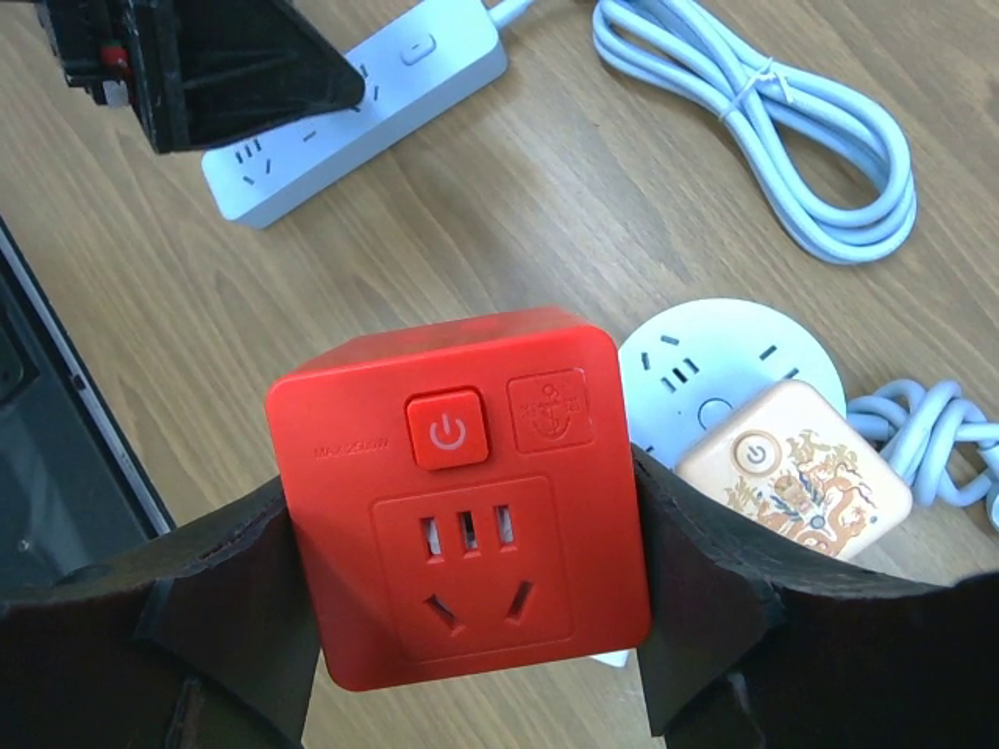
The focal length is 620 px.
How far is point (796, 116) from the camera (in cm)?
26.6
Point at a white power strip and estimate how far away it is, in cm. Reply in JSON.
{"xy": [439, 53], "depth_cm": 30.3}
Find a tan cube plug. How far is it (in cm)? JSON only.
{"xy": [785, 461], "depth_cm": 19.6}
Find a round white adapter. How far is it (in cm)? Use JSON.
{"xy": [695, 362], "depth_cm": 26.3}
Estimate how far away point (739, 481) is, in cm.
20.0
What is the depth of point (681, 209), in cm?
29.7
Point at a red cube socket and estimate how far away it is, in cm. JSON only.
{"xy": [456, 453], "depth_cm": 10.0}
